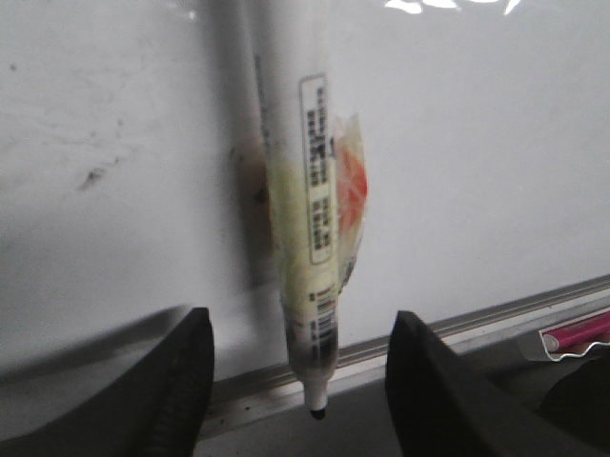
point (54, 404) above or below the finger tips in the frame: Below.
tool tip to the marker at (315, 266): 2.3 centimeters.
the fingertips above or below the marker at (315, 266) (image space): Below.
